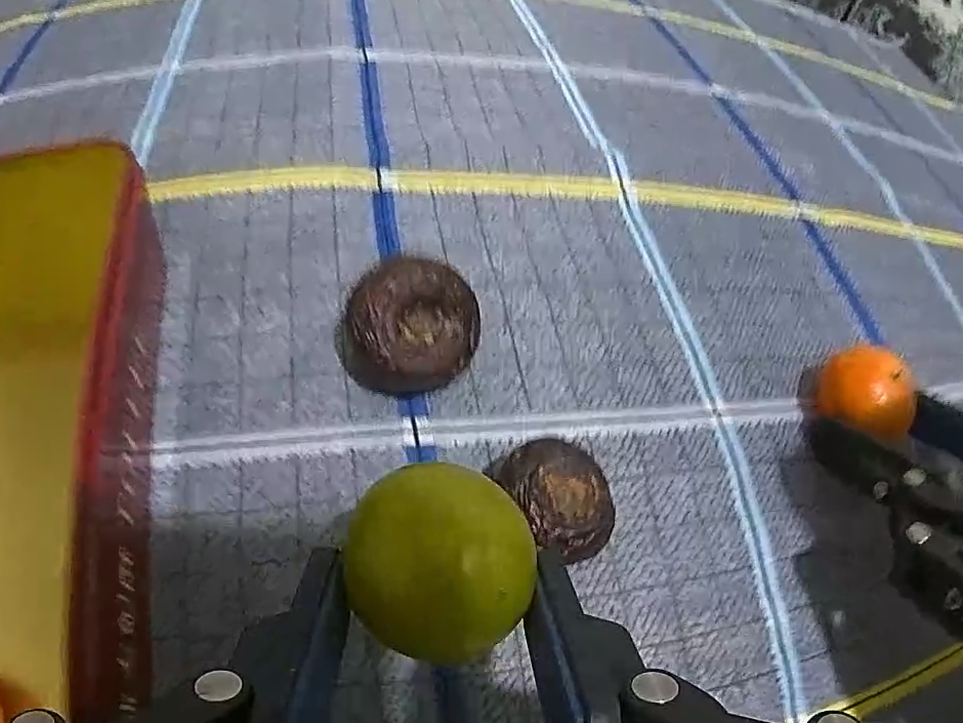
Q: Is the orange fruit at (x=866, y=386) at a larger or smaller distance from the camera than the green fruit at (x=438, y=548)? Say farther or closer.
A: Farther
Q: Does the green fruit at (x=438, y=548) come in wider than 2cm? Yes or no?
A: Yes
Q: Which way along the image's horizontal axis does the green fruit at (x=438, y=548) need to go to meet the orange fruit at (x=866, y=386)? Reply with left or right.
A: Right
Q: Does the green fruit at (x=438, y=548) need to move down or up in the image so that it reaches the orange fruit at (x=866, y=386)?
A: Up
